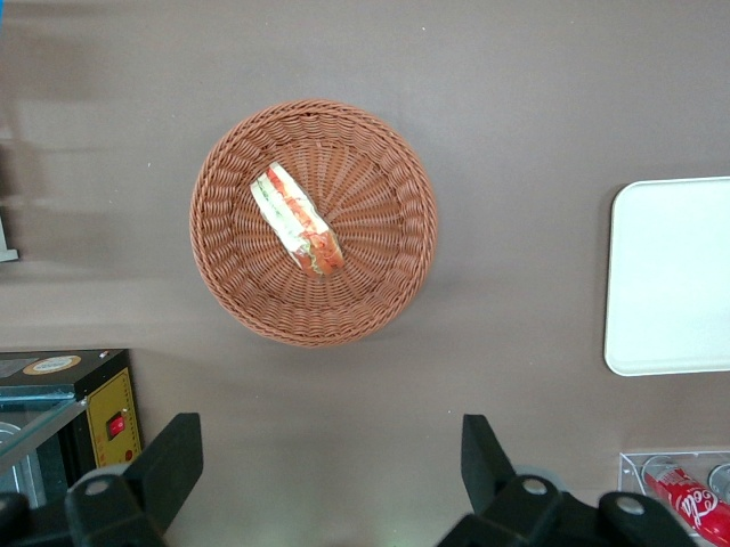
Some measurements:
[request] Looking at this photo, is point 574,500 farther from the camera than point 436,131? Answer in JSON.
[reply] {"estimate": false}
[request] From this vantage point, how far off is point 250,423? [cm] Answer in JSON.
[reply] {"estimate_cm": 63.6}
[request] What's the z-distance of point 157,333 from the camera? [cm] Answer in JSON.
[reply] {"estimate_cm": 61.0}
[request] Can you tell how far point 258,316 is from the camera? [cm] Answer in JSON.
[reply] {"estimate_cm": 55.6}
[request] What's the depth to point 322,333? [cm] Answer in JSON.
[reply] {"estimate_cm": 56.1}
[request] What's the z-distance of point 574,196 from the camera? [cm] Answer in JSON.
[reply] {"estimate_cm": 56.9}
